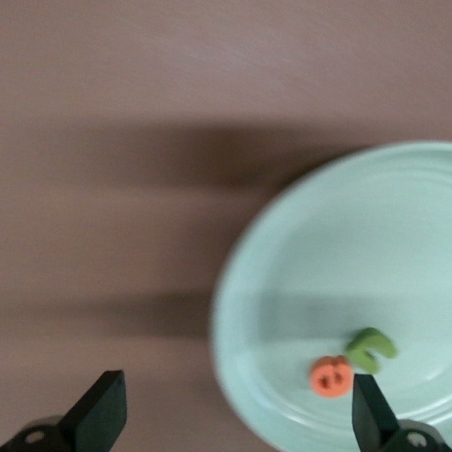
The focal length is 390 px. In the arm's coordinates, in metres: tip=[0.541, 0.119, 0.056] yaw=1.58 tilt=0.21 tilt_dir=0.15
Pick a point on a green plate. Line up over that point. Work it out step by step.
Green plate: pixel (444, 229)
Going straight down, the gripper lands at: (244, 323)
Offset right in the picture ≈ 0.108 m
Offset up in the picture ≈ 0.048 m
Picture right, in the arm's axes = (cos(yaw), sin(yaw)) = (cos(1.58), sin(1.58)) = (-0.009, 1.000)
Picture up, in the arm's axes = (-sin(yaw), cos(yaw)) = (-1.000, -0.009)
Move = offset right × picture right + offset up × picture up = 0.108 × (-0.009, 1.000) + 0.048 × (-1.000, -0.009) = (-0.049, 0.108) m
Goal = tip + move = (0.541, 0.119) + (-0.049, 0.108) = (0.492, 0.227) m
Distance to move = √((-0.049)² + 0.108²) = 0.119 m
Already lined up (within 0.02 m)? 0.119 ≥ 0.02, so no
